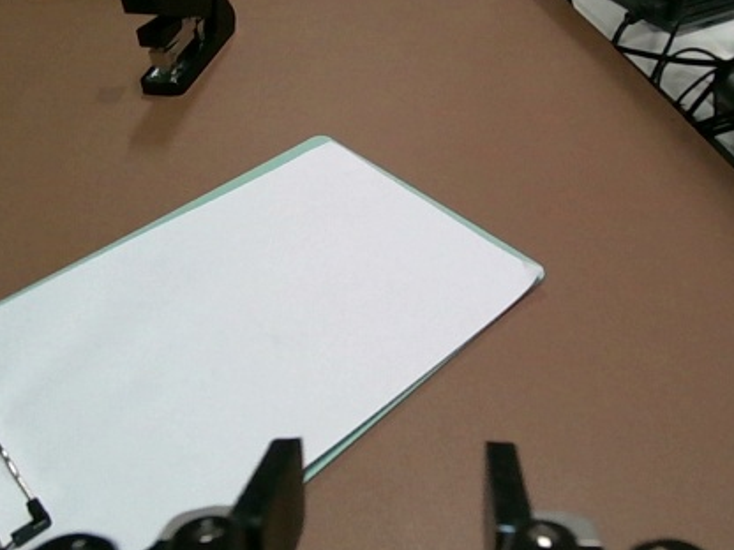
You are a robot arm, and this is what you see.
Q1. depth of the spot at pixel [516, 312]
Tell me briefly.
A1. Maybe 39.1 centimetres.

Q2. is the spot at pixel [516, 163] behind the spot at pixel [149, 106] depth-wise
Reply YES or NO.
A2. NO

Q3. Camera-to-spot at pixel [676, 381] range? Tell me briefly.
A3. 34.8 centimetres from the camera.

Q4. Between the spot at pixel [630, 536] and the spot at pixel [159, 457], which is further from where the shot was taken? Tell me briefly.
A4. I'd go with the spot at pixel [159, 457].

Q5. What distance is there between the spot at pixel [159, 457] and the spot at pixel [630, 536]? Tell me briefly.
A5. It's about 22.2 centimetres.

